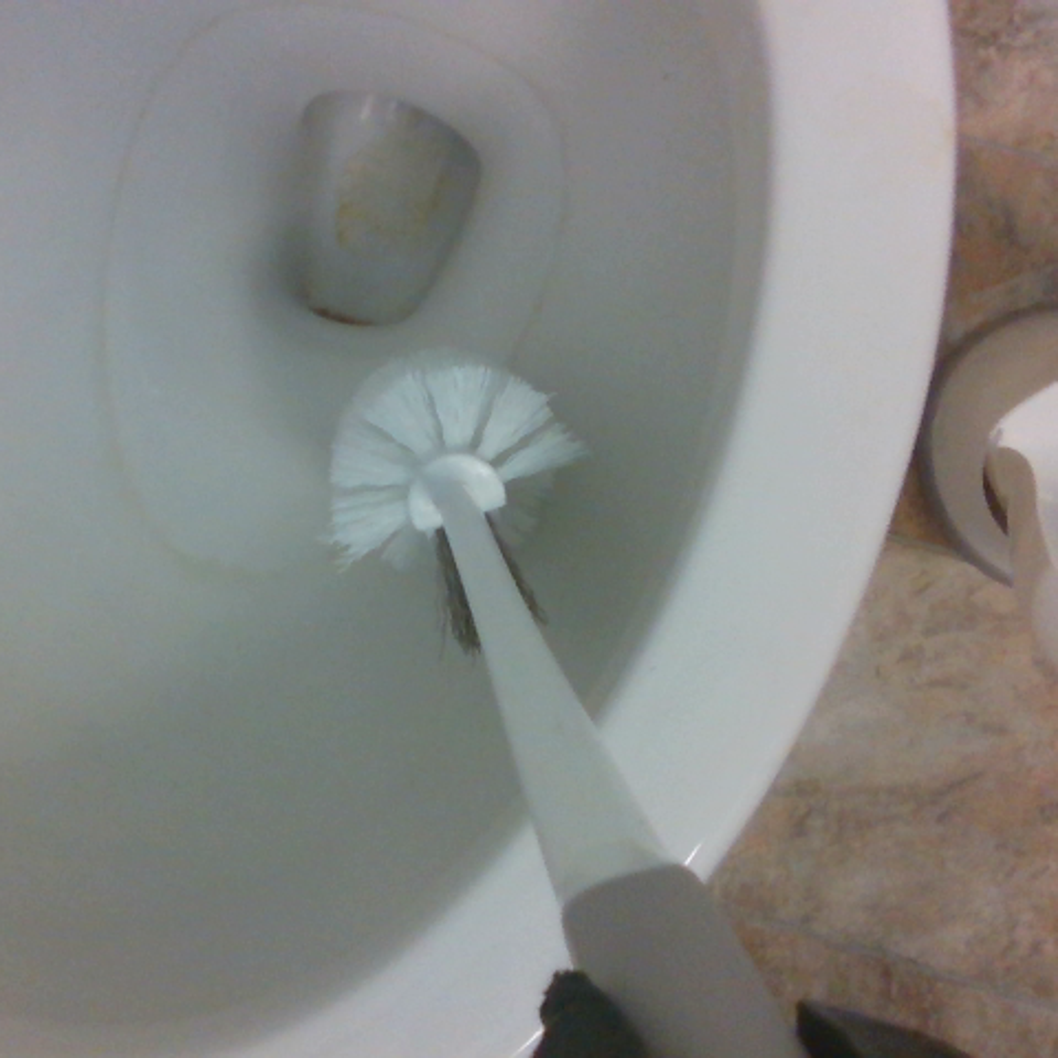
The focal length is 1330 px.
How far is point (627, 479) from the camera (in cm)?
35.2
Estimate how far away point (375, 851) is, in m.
0.34
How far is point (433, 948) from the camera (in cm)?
29.5
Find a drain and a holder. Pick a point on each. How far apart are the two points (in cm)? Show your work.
Drain: pixel (386, 199), depth: about 58.1 cm
Holder: pixel (997, 472), depth: about 60.0 cm
Offset in the image plane: about 29.6 cm
Depth offset = 60.0 - 58.1 = 1.9 cm
Straight-line distance = sqrt(offset in the image plane^2 + depth offset^2) = sqrt(29.6^2 + 1.9^2) = 29.7 cm
